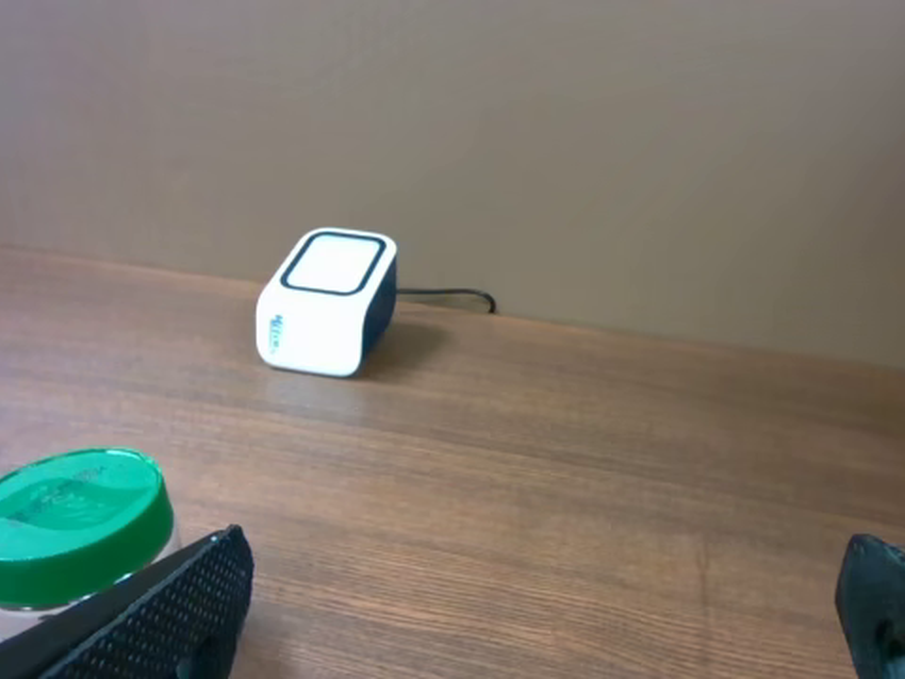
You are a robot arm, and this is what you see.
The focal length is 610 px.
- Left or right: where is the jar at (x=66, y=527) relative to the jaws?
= left
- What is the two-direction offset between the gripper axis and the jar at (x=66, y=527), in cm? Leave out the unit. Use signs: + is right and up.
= (-17.6, -8.4)
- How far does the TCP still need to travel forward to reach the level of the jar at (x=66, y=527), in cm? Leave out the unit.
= 10.0
